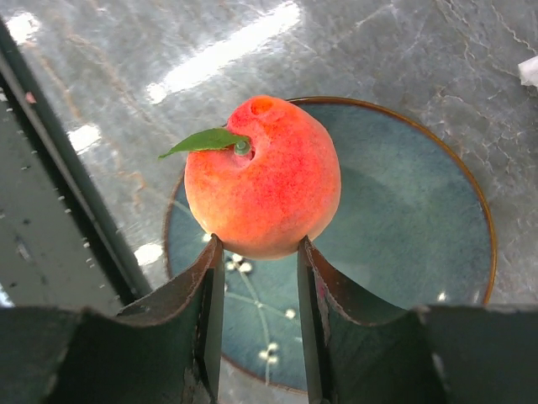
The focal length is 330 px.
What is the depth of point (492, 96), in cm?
19.1
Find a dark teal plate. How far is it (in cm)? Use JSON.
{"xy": [409, 235], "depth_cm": 21.1}
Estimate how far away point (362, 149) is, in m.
0.197
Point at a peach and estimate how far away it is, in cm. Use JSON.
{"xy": [266, 198], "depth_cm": 12.9}
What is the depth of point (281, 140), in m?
0.131
